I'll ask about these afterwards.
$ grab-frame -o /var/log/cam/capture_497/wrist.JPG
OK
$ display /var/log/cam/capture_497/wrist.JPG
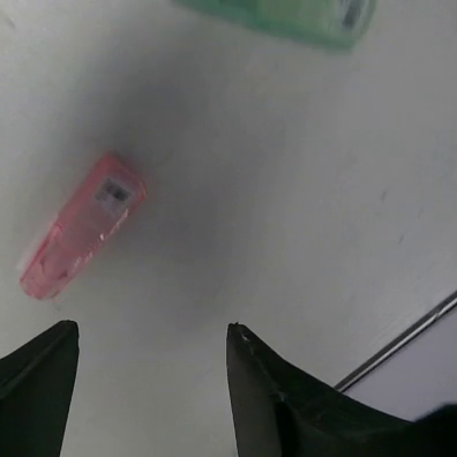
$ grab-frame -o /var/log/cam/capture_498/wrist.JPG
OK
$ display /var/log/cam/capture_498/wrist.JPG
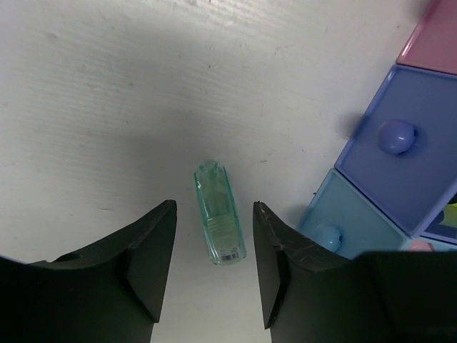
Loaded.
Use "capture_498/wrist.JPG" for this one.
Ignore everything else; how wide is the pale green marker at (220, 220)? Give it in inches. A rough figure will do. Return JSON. {"estimate_in": 1}
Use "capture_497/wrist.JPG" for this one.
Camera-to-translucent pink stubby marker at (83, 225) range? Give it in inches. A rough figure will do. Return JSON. {"estimate_in": 8}
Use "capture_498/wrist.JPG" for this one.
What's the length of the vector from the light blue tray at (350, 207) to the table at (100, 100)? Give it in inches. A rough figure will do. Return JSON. {"estimate_in": 6}
